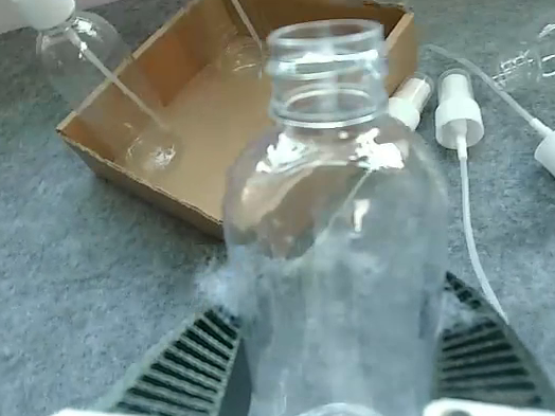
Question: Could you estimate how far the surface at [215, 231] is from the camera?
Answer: Roughly 0.237 m.

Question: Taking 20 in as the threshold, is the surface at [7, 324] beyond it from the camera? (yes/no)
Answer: no

